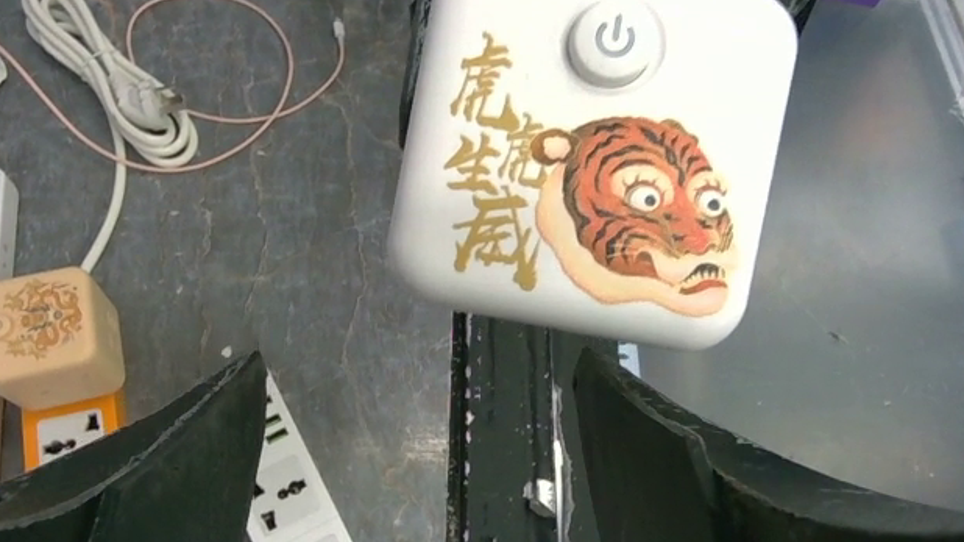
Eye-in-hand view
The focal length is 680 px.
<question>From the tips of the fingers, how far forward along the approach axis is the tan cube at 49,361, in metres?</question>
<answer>0.101 metres</answer>
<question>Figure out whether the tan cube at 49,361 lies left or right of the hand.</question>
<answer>left</answer>
